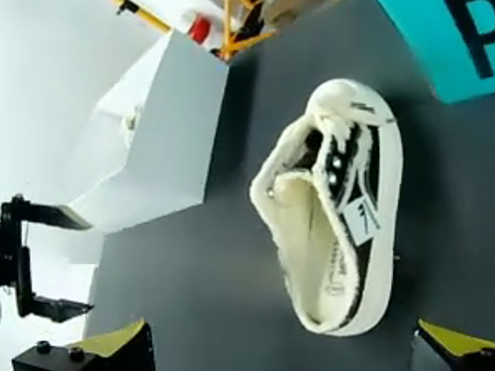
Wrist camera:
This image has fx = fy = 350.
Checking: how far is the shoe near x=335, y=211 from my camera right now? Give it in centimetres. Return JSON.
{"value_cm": 25.8}
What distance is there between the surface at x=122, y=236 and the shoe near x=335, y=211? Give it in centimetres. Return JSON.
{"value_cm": 58.8}
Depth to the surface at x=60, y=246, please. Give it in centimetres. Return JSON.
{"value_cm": 147.5}
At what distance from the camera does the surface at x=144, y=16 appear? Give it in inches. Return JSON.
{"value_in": 55.8}
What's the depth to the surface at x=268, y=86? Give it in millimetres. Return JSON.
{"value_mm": 543}
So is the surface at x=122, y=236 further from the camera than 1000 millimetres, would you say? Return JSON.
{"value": false}
